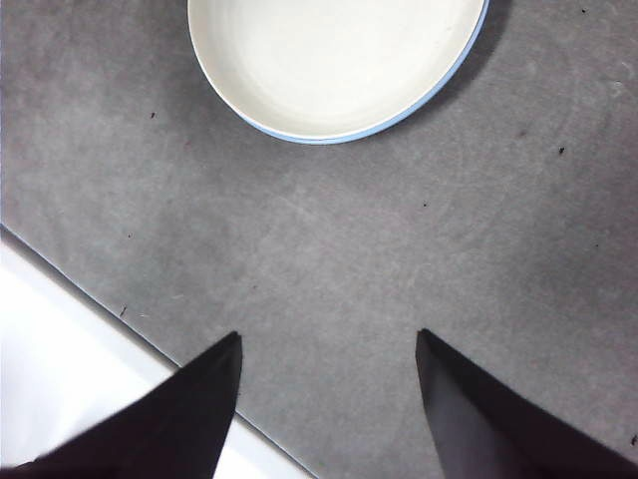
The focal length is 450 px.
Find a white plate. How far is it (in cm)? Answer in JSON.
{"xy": [311, 70], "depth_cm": 31.7}
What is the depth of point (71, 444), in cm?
7.2
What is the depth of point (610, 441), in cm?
24.7
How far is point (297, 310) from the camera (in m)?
0.311
